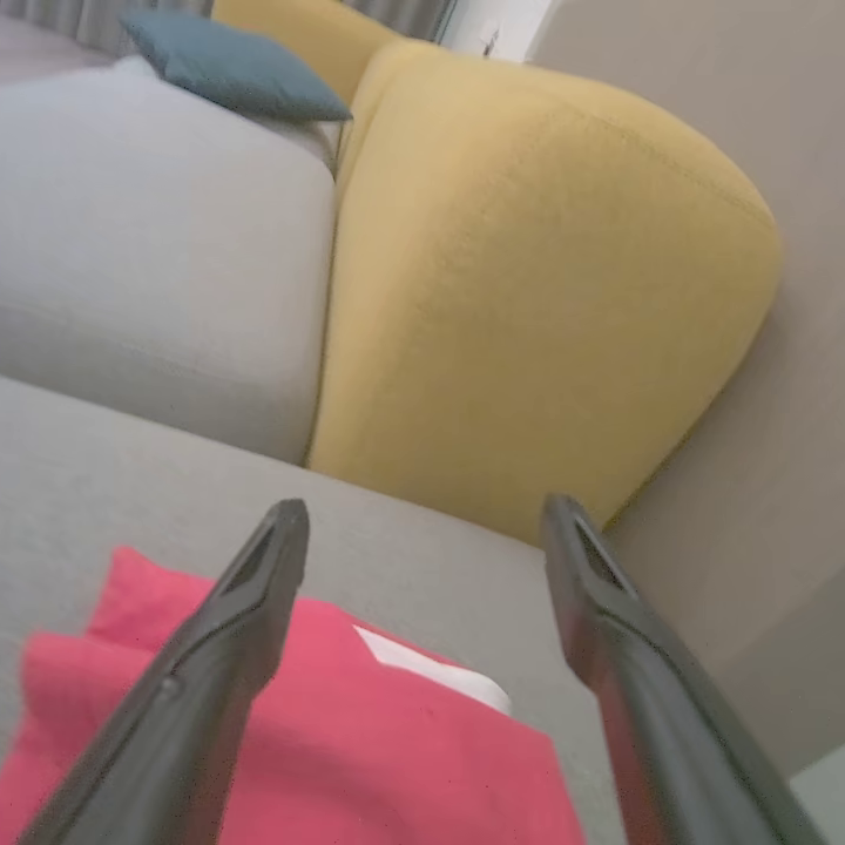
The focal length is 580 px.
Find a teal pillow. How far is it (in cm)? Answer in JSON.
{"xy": [223, 62], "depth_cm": 133.1}
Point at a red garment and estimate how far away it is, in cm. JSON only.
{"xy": [380, 761], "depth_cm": 17.4}
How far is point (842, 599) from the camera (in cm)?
42.0
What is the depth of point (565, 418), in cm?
50.0
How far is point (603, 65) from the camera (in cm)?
103.5
